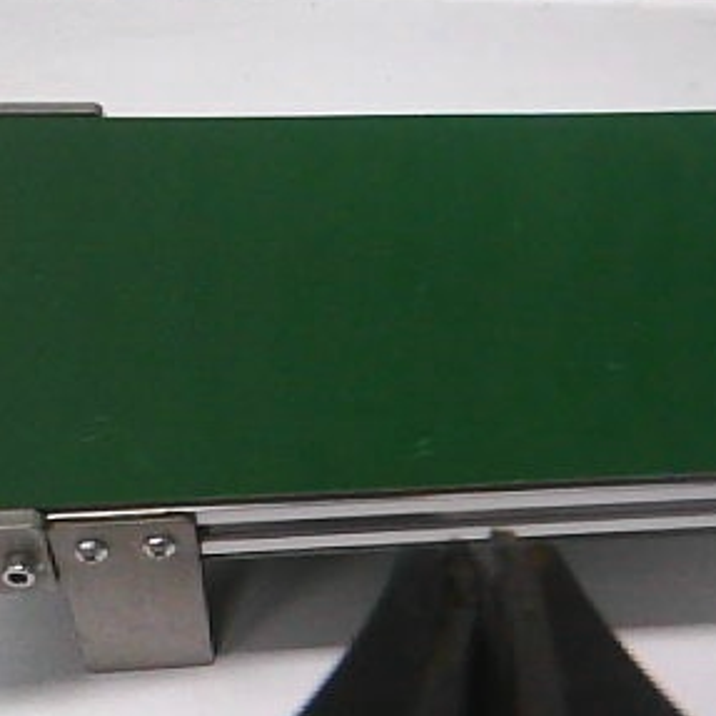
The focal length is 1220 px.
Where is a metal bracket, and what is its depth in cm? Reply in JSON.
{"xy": [128, 565], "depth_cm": 29.6}
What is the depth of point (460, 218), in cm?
36.5
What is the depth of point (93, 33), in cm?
53.3
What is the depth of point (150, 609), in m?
0.312
